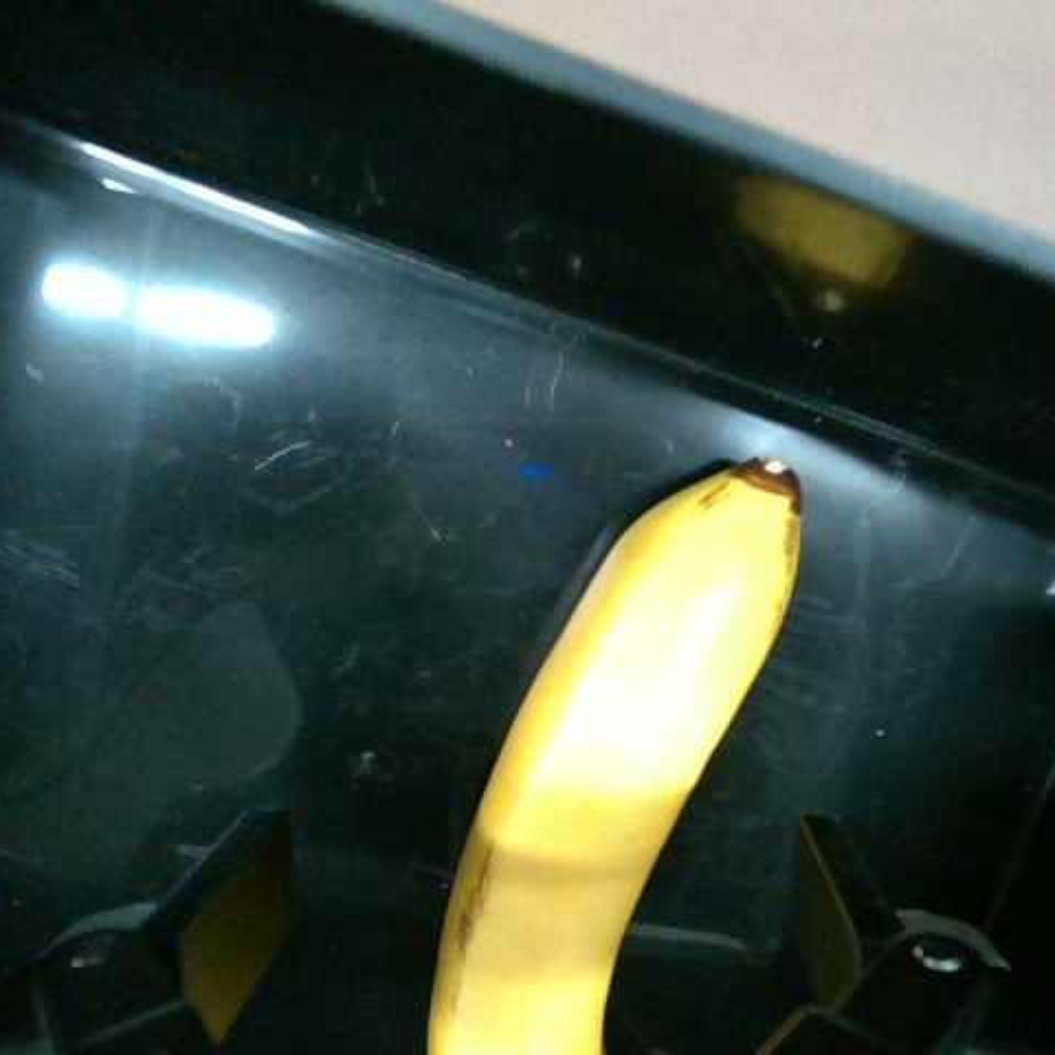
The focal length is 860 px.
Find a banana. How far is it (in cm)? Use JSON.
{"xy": [640, 686], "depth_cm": 15.2}
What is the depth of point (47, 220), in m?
0.174
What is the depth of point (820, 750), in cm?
19.2
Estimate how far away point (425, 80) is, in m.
0.094
